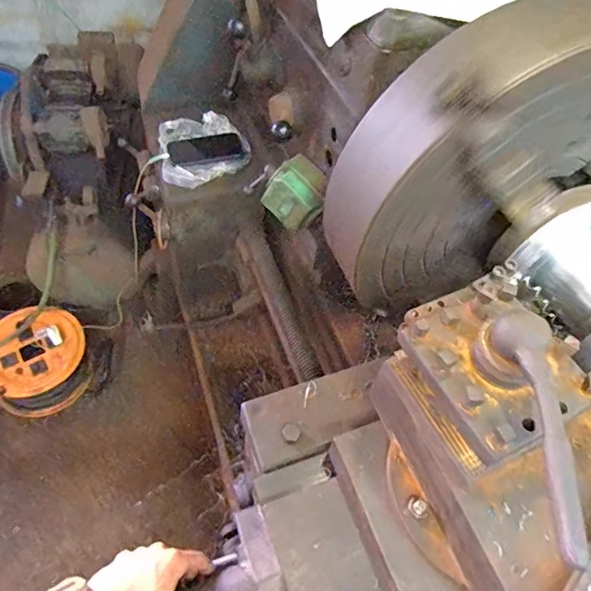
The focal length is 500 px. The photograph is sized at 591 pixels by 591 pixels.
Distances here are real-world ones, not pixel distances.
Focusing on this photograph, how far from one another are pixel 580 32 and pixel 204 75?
84.3 centimetres

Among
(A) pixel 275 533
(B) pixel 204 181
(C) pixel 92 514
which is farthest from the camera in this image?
(C) pixel 92 514

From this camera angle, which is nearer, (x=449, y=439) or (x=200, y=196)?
(x=449, y=439)

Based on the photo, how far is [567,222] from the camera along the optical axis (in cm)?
54.8

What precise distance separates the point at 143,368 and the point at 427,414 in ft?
3.78

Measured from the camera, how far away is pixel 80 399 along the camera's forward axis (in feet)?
4.87

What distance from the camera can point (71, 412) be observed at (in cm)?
147.4

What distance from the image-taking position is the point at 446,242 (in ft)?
2.06

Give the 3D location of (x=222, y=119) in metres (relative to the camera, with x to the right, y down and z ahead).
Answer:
(-0.171, -0.411, 1.123)

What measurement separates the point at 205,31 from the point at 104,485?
1.18 m

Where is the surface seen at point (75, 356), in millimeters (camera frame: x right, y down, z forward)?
(-609, 165, 1391)

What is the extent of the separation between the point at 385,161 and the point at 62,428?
1.32m

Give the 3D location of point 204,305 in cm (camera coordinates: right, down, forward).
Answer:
(-21.7, 2.1, 119.6)

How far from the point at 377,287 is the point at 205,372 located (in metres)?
0.67

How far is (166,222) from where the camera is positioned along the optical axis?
3.475 feet

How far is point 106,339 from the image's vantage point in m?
1.50

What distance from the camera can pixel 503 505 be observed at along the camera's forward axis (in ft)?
1.59

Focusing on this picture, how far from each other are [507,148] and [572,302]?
195 mm

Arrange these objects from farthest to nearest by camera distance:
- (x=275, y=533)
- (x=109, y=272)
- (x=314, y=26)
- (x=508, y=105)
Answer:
(x=109, y=272), (x=314, y=26), (x=275, y=533), (x=508, y=105)

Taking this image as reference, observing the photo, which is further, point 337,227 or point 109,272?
point 109,272

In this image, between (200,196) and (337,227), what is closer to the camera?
(337,227)

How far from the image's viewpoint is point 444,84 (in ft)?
1.57

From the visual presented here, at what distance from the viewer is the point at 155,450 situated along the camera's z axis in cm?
140.2
